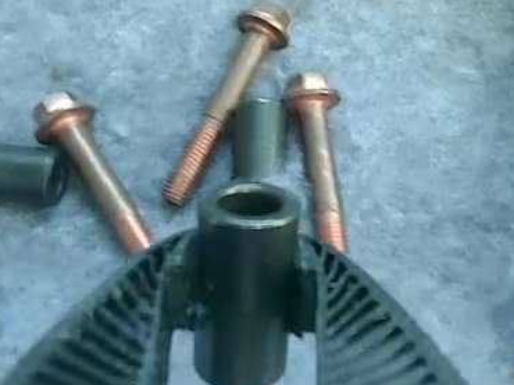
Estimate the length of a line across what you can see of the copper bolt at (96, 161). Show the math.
Actual span ≈ 5.2 cm
Endpoints: (45, 97), (148, 226)
Span in the image = √((148 − 45)² + (226 − 97)²) = 165 px
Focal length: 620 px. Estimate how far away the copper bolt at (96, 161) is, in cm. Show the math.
Distance = focal length × actual span / span in the image = 620 × 5.2 / 165 = 19.5 cm
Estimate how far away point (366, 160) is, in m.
0.207
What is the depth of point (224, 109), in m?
0.205
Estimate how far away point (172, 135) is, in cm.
20.9
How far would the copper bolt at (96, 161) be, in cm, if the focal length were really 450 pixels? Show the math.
Distance = focal length × actual span / span in the image = 450 × 5.2 / 165 = 14.2 cm
